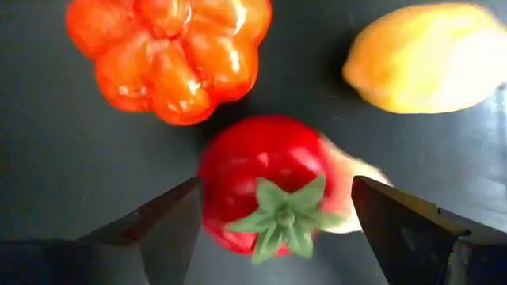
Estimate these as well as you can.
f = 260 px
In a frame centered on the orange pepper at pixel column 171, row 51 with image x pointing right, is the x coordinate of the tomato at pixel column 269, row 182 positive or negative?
positive
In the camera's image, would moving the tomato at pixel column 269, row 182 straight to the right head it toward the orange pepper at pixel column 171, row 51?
no
